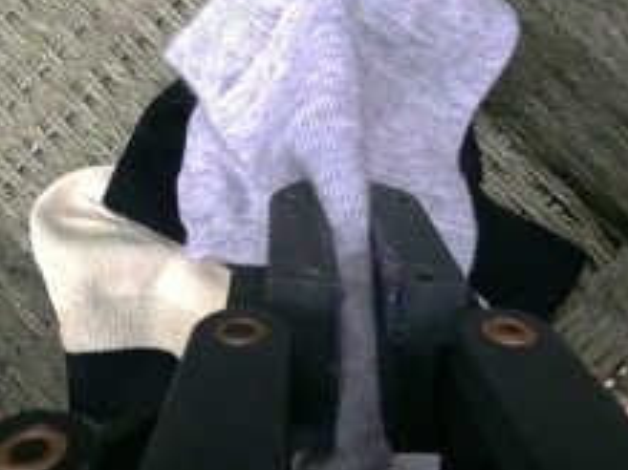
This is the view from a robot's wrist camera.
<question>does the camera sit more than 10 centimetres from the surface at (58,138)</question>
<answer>yes</answer>
